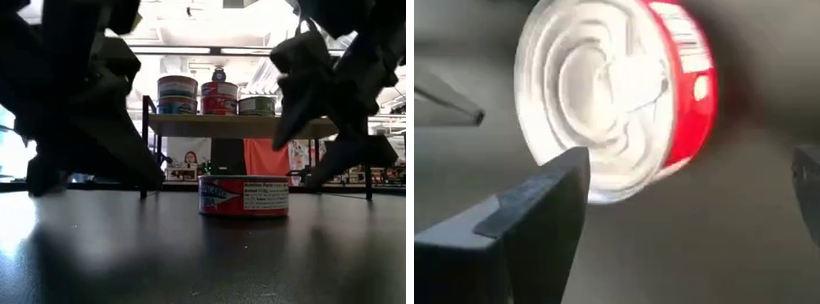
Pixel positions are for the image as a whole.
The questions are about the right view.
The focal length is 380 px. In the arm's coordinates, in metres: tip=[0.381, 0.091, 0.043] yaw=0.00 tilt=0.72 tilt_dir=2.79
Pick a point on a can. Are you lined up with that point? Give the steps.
Can: at (618, 90)
Where the gripper would land if lowered vertically: (767, 131)
Error right in the image ≈ -0.043 m
Error up in the image ≈ 0.016 m
Image right, in the arm's axes = (cos(yaw), sin(yaw)) = (cos(0.00), sin(0.00)) = (1.000, 0.000)
Image up, in the arm's axes = (-sin(yaw), cos(yaw)) = (0.000, 1.000)
Move = error right · image right + error up · image up = -0.043 · (1.000, 0.000) + 0.016 · (0.000, 1.000) = (-0.043, 0.016) m
New position = tip + move = (0.381, 0.091) + (-0.043, 0.016) = (0.338, 0.107) m
Distance to move = √((-0.043)² + 0.016²) = 0.046 m
Lined up (within 0.02 m)? 0.046 ≥ 0.02, so no
